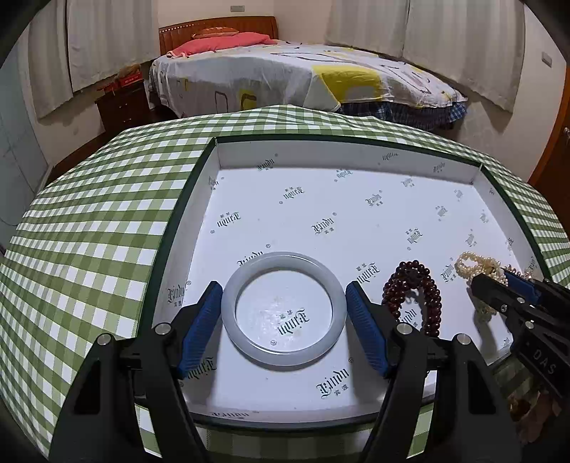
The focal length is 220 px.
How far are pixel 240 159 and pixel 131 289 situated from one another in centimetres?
15.2

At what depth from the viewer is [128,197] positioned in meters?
0.19

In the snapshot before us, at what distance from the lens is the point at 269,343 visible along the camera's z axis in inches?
4.21

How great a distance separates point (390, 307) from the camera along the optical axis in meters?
0.11

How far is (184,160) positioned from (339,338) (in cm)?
23.4

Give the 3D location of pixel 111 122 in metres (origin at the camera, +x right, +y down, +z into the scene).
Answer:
(-1.447, -0.897, 1.231)

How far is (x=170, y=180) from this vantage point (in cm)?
20.2

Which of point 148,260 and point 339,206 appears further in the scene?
point 339,206

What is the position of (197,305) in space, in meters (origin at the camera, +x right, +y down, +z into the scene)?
(-0.041, 0.035, 0.092)

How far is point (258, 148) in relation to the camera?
196 millimetres

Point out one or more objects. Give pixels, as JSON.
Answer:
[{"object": "green-and-white checked tablecloth", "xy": [93, 227]}]

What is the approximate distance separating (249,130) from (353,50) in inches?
66.30

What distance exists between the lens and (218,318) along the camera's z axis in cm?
11.5

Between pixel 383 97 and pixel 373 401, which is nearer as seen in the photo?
pixel 373 401

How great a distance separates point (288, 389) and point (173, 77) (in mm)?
1421

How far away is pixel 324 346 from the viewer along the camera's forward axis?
103 millimetres

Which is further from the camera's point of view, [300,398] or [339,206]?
[339,206]

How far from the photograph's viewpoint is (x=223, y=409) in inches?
3.19
